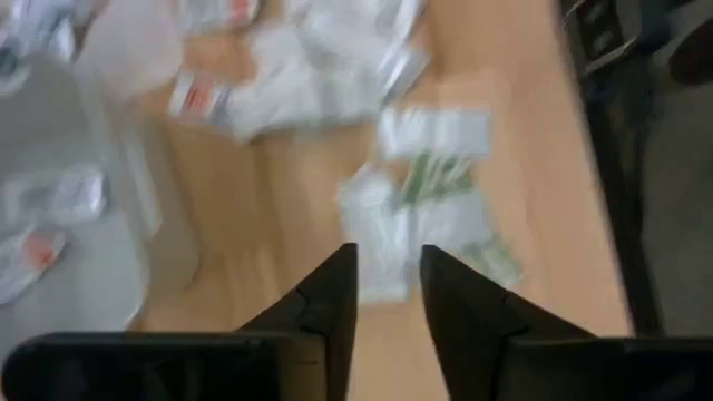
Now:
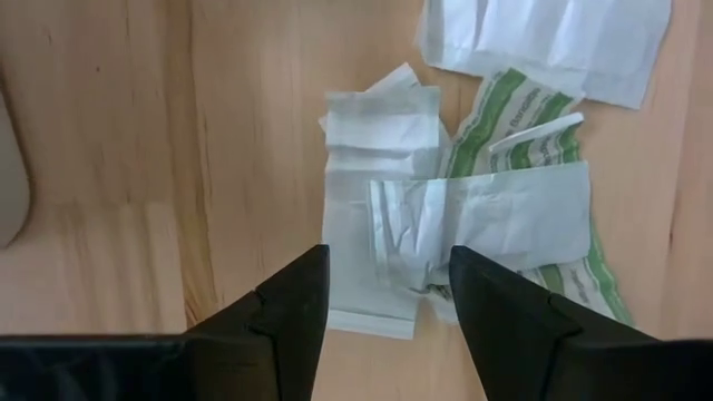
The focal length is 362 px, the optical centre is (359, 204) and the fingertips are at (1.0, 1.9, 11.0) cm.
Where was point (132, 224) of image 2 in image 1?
[249, 268]
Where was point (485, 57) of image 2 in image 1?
[407, 147]
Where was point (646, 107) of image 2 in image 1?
[492, 153]
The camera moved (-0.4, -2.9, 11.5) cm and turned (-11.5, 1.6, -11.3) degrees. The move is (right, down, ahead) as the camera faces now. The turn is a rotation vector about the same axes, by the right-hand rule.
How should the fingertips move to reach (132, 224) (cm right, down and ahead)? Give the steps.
In image 1: (249, 268)
Lens distortion: small
Corrected for the turn = (249, 268) rotated by (11.5, -1.6, 11.3) degrees = (236, 172)
Disparity in x = 236 - 132 = 104 px
Pixels from centre = 236 - 359 = -123 px
Depth = (focal length · move right - pixels from centre · move ahead) / disparity = (362 · (-0.4) - (-123) · 11.5) / 104 = (-144.8 - (-1414.5)) / 104 = 1269.7 / 104 = 12.2 cm
Right of the camera = (x - centre x) · depth / focal length = (132 - 359) · 12.2 / 362 = -7.7 cm
Down from the camera = (y - centre y) · depth / focal length = (224 - 204) · 12.2 / 362 = 0.7 cm
From the fingertips = (right, down, depth) - fingertips = (-7.7, 0.7, 12.2) - (1.0, 1.9, 11.0) = (-8.7, -1.2, 1.2) cm
Would closing now pinch that exact spot? no
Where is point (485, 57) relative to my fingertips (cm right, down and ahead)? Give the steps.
In image 1: (407, 147)
Lens distortion: small
Corrected for the turn = (407, 147) rotated by (11.5, -1.6, 11.3) degrees = (417, 80)
Disparity in x = 417 - 485 = -68 px
Pixels from centre = 417 - 359 = 58 px
Depth = (focal length · move right - pixels from centre · move ahead) / disparity = (362 · (-0.4) - 58 · 11.5) / (-68) = (-144.8 - 667) / (-68) = -811.8 / (-68) = 11.9 cm
Right of the camera = (x - centre x) · depth / focal length = (485 - 359) · 11.9 / 362 = 4.1 cm
Down from the camera = (y - centre y) · depth / focal length = (57 - 204) · 11.9 / 362 = -4.8 cm
From the fingertips = (right, down, depth) - fingertips = (4.1, -4.8, 11.9) - (1.0, 1.9, 11.0) = (3.1, -6.7, 0.9) cm
Would closing now pinch that exact spot? no
